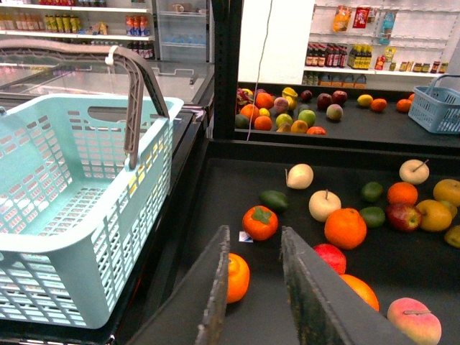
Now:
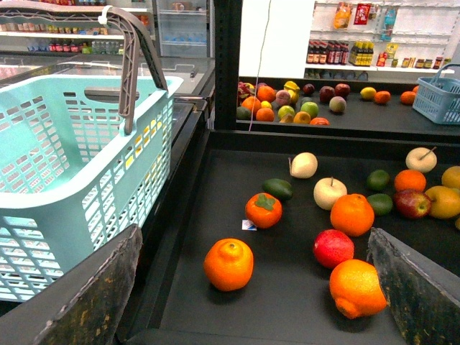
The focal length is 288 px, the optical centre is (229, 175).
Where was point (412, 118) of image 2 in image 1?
[408, 127]
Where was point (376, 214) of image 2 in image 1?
[369, 227]
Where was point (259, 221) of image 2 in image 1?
[256, 234]
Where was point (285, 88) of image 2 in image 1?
[283, 94]
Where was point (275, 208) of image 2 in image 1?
[271, 221]
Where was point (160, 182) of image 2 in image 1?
[161, 199]
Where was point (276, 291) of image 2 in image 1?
[271, 304]
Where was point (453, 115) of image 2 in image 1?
[447, 124]
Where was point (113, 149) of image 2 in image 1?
[118, 186]
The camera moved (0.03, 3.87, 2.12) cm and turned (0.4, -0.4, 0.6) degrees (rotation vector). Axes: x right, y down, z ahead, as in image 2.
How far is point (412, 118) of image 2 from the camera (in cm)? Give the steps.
In image 1: (408, 127)
Lens distortion: small
Corrected for the turn = (408, 127) rotated by (-0.4, 0.4, -0.6) degrees = (410, 127)
Disparity in y = 127 - 118 = 9 px, too small to triangulate
Depth by eye ≈ 139.9 cm
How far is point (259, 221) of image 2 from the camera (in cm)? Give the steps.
In image 1: (256, 234)
Lens distortion: small
Corrected for the turn = (256, 234) rotated by (-0.4, 0.4, -0.6) degrees = (259, 236)
Disparity in y = 236 - 221 = 15 px
Pixels from centre = 236 - 175 = 61 px
Depth = (focal length · move down - pixels from centre · move ahead) / disparity = (288 · 3.87 - 61 · 2.12) / 15 = (1114.56 - 129.32) / 15 = 985.24 / 15 = 65.7 cm
